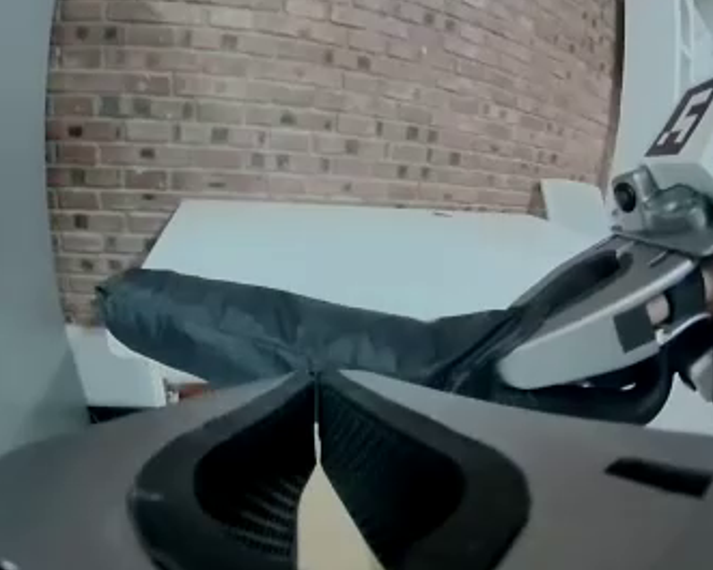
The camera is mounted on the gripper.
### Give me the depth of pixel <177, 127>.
approximately 25.5 inches

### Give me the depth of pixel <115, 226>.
approximately 27.3 inches

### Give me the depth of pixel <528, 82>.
approximately 39.3 inches

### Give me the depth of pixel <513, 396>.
approximately 6.5 inches

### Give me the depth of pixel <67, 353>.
approximately 27.9 inches

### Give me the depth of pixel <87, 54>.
approximately 18.7 inches

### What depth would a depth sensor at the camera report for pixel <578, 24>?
approximately 38.7 inches

